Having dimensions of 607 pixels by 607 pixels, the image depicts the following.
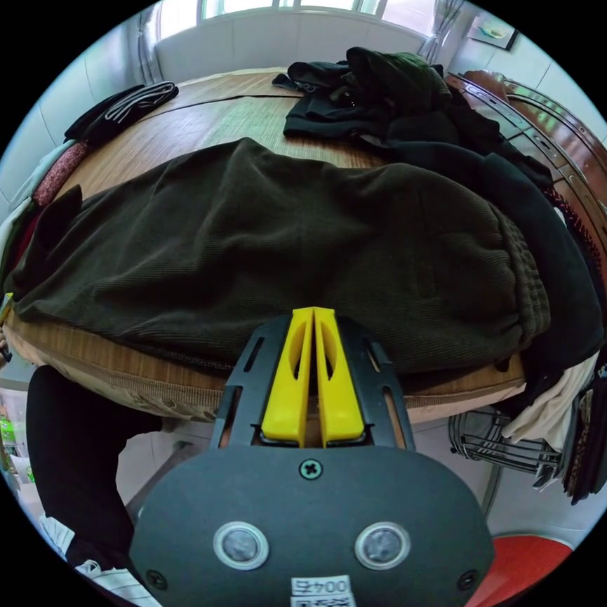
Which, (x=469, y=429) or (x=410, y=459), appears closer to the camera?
(x=410, y=459)

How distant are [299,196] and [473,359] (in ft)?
0.793

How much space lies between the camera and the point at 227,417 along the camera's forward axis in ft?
0.201

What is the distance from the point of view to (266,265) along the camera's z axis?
0.556ft

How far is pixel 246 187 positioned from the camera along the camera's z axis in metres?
0.193

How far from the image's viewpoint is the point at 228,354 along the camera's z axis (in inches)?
5.47

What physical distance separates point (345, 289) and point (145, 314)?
18.9cm

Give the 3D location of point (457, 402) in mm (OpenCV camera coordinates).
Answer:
(174, 108, 159)

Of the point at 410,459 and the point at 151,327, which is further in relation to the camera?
the point at 151,327

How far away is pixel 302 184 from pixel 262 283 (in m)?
0.135

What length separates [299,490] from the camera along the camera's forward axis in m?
0.035

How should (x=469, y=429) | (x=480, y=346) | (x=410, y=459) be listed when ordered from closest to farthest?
(x=410, y=459), (x=480, y=346), (x=469, y=429)

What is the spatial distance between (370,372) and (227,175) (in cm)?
25.6

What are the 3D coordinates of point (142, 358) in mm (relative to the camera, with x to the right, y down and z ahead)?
(-157, 49, 148)

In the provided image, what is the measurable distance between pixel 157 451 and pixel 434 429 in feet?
3.740

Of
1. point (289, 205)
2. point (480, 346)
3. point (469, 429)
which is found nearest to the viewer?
point (480, 346)

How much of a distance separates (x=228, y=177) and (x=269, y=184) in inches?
2.02

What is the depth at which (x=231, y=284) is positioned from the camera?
16.3 cm

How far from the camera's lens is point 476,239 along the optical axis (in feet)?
0.468

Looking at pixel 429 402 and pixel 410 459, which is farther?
pixel 429 402

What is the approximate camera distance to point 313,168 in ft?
0.709

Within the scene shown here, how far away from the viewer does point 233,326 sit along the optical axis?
147 millimetres

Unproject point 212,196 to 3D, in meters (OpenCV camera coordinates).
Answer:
(-0.104, -0.124, 0.196)
